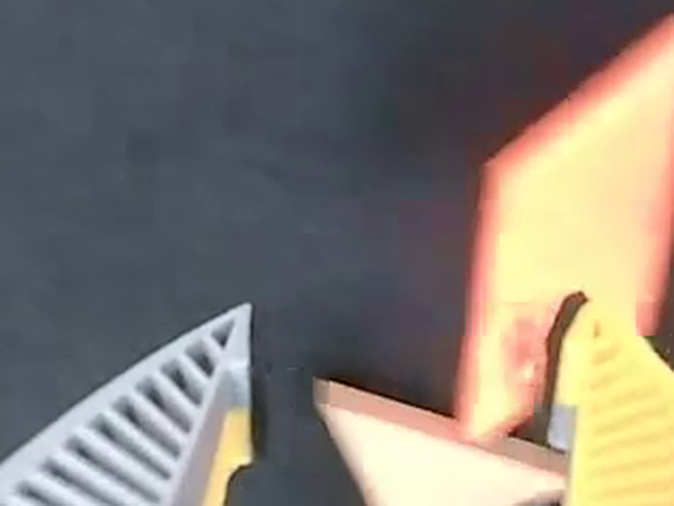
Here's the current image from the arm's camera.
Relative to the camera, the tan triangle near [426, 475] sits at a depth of 6.6 inches.
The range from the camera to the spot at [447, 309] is 6.0 inches.
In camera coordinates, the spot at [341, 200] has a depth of 5.7 inches.
